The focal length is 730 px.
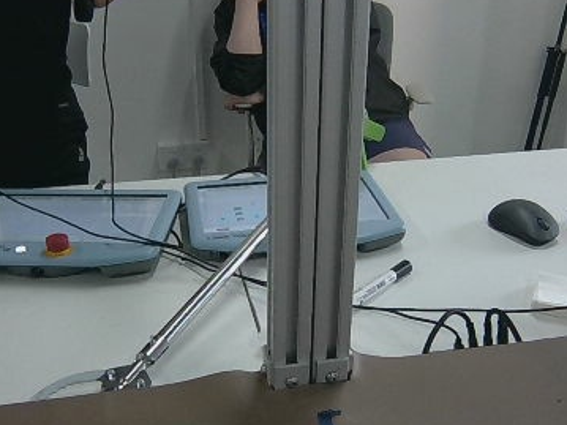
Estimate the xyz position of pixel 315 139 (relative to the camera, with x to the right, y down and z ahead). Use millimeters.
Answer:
(21, -48, 489)

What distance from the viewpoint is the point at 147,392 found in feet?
1.883

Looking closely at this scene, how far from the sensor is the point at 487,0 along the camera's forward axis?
8.386 ft

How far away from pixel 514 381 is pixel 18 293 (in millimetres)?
598

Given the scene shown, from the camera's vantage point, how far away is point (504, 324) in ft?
2.398

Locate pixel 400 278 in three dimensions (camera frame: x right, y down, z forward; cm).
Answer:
(14.8, 8.4, 93.2)

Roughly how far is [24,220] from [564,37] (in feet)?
7.206

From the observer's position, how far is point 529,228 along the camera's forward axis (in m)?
1.030

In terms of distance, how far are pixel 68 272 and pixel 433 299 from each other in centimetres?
45.7

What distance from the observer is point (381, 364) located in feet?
1.995

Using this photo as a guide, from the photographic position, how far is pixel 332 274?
536mm

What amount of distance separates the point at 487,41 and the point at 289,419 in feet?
7.599

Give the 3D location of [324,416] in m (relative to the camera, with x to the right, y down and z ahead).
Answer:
(0.031, 0.153, 0.548)

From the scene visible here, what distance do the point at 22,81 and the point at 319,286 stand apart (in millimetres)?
1007

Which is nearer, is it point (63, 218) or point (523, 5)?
point (63, 218)

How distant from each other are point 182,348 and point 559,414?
1.316 feet

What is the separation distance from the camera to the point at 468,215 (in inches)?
43.69

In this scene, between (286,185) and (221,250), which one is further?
(221,250)

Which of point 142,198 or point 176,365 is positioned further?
point 142,198

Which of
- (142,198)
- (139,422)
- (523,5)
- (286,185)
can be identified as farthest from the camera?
(523,5)

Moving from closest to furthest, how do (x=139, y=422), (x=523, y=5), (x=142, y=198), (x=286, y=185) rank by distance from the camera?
(x=286, y=185) → (x=139, y=422) → (x=142, y=198) → (x=523, y=5)

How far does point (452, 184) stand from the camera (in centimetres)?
122.5

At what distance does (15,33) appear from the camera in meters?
1.320
